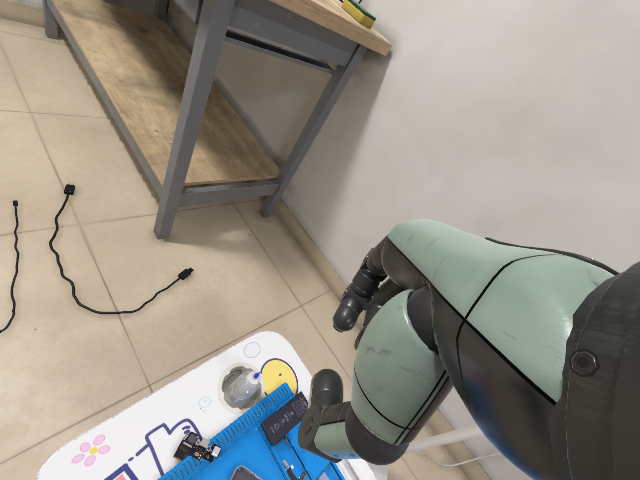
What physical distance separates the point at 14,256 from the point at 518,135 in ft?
4.833

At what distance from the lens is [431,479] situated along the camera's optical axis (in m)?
1.067

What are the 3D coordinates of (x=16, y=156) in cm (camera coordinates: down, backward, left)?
(-29.5, -104.2, 107.3)

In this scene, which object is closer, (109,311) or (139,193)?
(109,311)

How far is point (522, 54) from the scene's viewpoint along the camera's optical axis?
2.530ft

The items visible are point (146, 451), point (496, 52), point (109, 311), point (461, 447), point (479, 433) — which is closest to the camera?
point (146, 451)

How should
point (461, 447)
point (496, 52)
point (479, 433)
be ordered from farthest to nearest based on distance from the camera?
point (461, 447) → point (496, 52) → point (479, 433)

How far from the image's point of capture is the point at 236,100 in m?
1.573

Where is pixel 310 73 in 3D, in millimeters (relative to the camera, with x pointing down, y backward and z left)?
(-691, -1223, 39)

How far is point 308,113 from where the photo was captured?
1.275 meters

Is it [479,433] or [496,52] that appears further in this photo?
[496,52]

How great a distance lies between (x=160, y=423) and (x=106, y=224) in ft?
2.869

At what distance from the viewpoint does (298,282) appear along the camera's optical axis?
1333 millimetres

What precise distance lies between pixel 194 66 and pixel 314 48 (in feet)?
1.166

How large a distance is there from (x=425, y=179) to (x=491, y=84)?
31.6 cm

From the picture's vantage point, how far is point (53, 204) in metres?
1.003

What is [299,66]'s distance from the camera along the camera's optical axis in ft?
4.108

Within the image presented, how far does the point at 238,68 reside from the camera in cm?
150.7

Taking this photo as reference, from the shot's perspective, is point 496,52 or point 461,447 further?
point 461,447

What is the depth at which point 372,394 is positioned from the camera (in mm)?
90

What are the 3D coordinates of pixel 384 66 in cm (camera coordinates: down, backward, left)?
(-59.8, -101.5, -22.2)

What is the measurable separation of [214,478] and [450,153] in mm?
984

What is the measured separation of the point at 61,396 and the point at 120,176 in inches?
32.58
